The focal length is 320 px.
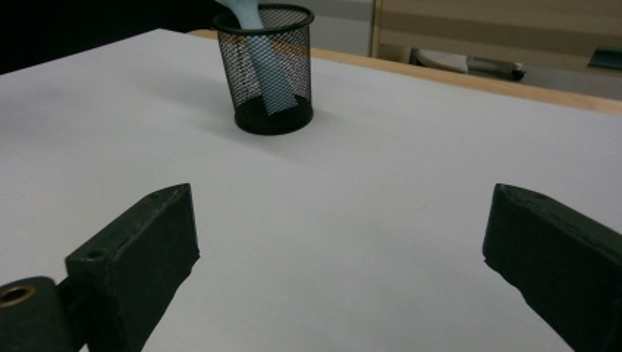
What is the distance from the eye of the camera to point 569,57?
113.0cm

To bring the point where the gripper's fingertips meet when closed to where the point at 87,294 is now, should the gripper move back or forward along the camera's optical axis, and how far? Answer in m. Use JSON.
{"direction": "back", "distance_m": 0.056}

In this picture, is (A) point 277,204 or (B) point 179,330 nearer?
(B) point 179,330

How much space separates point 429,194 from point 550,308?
6.55 inches

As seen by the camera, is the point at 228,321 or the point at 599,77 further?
the point at 599,77

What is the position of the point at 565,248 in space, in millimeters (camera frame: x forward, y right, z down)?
(69, 56, 16)

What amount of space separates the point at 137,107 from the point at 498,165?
373mm

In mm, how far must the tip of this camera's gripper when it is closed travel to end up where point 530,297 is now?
62

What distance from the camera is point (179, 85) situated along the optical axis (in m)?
0.407

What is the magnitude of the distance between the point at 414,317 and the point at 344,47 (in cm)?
153.5

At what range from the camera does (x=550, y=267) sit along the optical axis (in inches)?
2.87

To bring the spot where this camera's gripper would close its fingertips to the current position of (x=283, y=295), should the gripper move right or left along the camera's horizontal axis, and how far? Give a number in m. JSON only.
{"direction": "left", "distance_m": 0.024}

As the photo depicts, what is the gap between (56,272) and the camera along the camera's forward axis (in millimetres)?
192

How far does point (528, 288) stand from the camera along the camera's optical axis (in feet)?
0.260

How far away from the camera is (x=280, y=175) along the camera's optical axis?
0.259m

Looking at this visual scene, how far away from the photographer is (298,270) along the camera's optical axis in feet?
0.618

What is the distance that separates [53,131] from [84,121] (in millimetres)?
29

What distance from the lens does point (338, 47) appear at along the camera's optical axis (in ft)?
5.085

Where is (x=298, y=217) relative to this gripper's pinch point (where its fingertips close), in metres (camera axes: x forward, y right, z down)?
(0.110, -0.017, 0.023)

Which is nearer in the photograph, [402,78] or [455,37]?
[402,78]

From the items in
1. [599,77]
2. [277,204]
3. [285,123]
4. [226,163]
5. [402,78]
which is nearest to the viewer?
[277,204]

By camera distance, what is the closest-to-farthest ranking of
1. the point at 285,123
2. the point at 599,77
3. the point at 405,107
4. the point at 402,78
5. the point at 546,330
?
the point at 546,330 → the point at 285,123 → the point at 405,107 → the point at 402,78 → the point at 599,77

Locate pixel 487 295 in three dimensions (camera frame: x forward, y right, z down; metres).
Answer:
(0.172, 0.096, 0.065)

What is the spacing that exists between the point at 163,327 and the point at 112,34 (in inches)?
37.21

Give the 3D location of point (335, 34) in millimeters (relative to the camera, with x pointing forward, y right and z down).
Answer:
(1518, 118, -674)

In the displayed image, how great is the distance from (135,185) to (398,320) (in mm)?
217

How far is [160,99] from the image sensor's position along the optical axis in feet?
1.239
